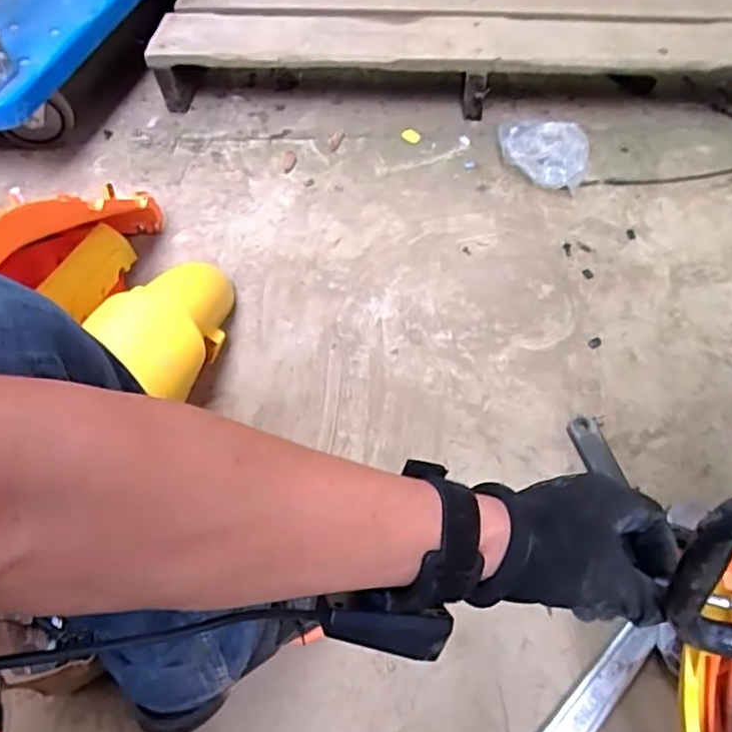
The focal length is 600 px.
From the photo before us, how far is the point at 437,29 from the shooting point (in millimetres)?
983

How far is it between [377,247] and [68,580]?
735 mm

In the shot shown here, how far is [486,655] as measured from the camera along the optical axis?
59.9 centimetres

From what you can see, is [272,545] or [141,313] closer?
[272,545]

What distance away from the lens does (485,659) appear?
59.8cm

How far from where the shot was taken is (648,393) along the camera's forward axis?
2.468 ft

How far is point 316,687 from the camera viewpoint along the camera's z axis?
1.945 ft

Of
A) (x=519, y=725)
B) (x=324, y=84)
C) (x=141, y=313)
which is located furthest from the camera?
(x=324, y=84)

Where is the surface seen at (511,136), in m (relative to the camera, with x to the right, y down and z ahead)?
(0.243, -0.384, 0.973)

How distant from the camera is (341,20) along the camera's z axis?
1039 mm

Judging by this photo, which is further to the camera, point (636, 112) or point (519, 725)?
point (636, 112)

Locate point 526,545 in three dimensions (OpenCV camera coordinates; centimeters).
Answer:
(8.0, 8.9, 29.6)

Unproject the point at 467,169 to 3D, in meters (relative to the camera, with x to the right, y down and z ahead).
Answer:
(0.170, -0.330, 0.982)

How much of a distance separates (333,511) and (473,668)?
1.396ft

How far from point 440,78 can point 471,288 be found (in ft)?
1.526

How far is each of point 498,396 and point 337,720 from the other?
1.305 ft

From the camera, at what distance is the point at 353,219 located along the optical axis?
0.914 metres

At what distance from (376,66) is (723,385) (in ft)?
2.382

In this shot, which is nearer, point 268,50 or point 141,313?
point 141,313

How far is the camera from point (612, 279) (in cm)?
85.0

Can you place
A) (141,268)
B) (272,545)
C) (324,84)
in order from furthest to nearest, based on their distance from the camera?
1. (324,84)
2. (141,268)
3. (272,545)

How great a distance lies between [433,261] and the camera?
881 mm

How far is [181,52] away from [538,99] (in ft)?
2.082
